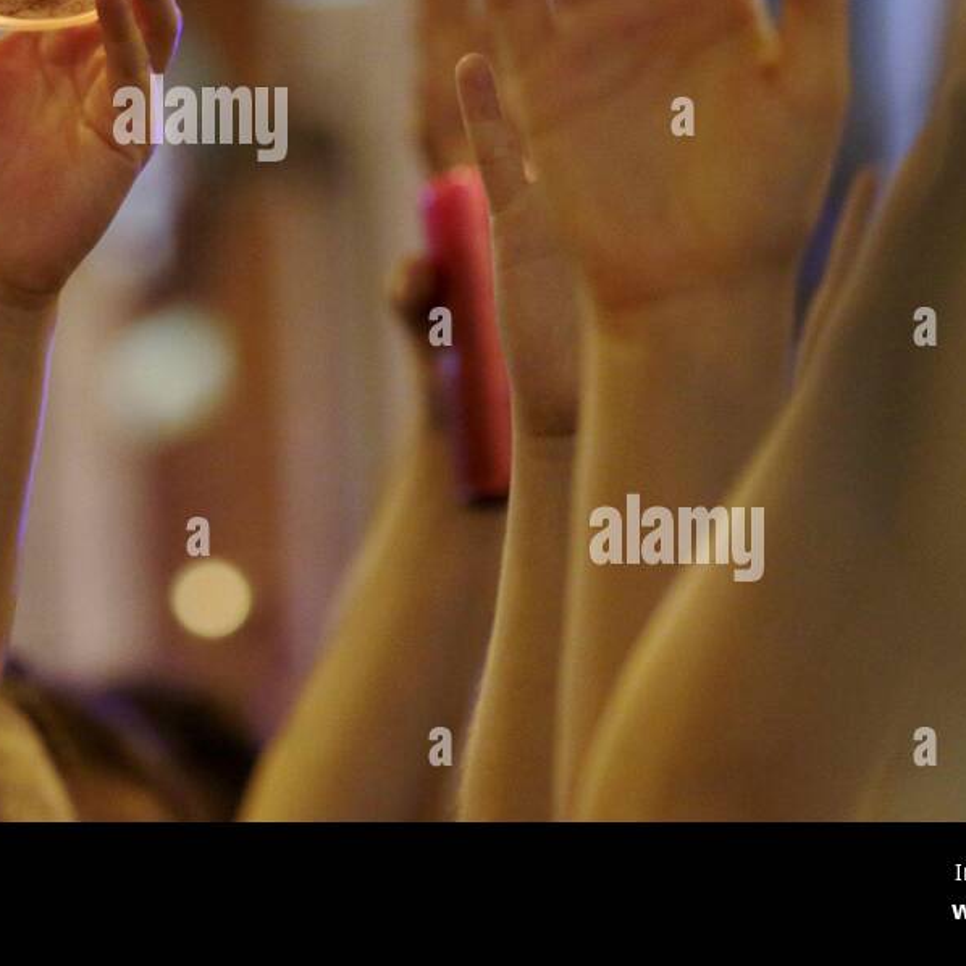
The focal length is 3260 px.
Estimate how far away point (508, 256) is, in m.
1.11
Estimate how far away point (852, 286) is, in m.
1.07
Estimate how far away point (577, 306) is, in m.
1.09
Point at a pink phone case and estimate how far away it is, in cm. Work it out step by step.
Pixel: (474, 331)
Opposite edges: (453, 172), (487, 499)
Size in the image = √((487 − 453)² + (499 − 172)²) = 329 px
True size ≈ 11.8 cm
Distance = focal length × true size / size in the image = 3260 × 11.8 / 329 = 116.9 cm
